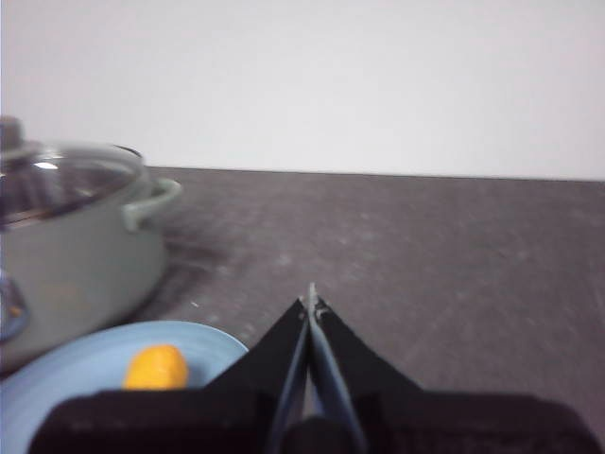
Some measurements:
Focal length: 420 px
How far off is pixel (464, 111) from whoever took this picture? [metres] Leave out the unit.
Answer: 0.698
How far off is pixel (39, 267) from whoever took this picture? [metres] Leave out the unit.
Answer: 0.317
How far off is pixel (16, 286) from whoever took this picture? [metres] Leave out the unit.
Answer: 0.310
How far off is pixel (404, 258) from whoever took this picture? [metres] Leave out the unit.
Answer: 0.498
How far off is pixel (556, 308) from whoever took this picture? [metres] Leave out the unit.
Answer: 0.402
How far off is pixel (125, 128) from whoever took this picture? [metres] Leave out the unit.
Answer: 0.860
